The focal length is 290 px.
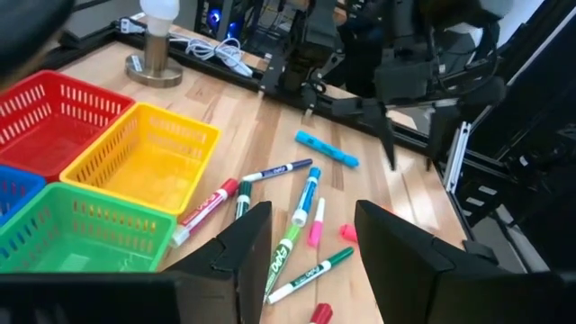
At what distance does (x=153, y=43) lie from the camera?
0.493 meters

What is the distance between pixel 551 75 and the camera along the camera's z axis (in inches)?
88.29

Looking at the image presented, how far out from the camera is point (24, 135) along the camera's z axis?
34.3 cm

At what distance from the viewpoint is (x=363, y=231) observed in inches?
3.83

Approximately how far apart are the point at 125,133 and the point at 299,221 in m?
0.243

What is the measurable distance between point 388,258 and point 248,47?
2587 mm

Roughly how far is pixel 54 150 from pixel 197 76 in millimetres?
307

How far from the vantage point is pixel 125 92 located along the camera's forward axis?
1.545ft

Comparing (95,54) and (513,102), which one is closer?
(95,54)

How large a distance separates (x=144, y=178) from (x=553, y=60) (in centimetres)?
306.5

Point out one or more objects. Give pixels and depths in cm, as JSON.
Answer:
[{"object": "blue marker", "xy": [326, 149], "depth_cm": 52.8}, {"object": "yellow basket", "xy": [145, 157], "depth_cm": 38.4}, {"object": "green basket", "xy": [82, 238], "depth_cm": 28.0}, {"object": "red basket", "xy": [45, 108], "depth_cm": 36.5}, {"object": "lamp", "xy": [157, 40], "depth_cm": 49.1}]

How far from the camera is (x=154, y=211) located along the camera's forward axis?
0.267 metres

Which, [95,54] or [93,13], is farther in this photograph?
[93,13]

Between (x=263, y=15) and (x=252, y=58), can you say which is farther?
(x=263, y=15)

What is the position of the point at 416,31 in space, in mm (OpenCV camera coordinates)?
(135, -142, 310)

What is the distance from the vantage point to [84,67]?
0.483 m

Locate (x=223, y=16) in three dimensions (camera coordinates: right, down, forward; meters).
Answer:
(-0.399, -0.893, 1.747)

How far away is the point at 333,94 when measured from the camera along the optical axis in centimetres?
73.2
